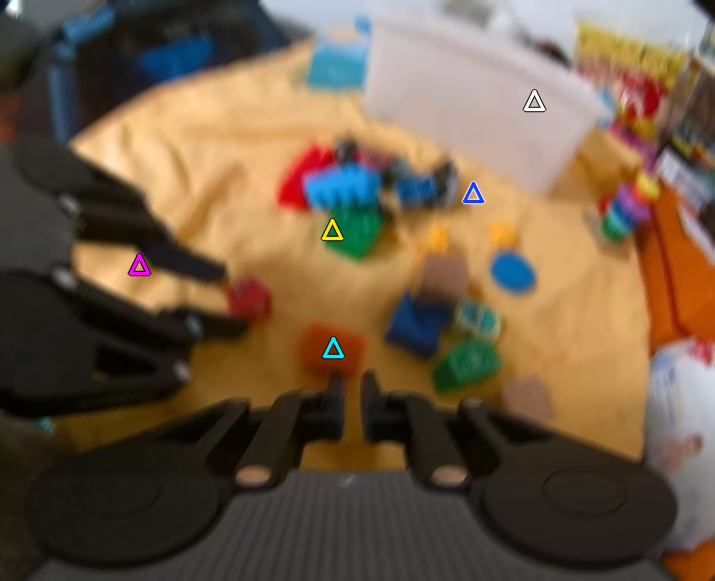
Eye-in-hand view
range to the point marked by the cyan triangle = 171 mm
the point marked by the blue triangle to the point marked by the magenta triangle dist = 291 mm
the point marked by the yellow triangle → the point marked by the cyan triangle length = 84 mm
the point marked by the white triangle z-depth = 238 mm
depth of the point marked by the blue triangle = 296 mm
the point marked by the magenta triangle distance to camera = 189 mm
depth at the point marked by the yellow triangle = 215 mm
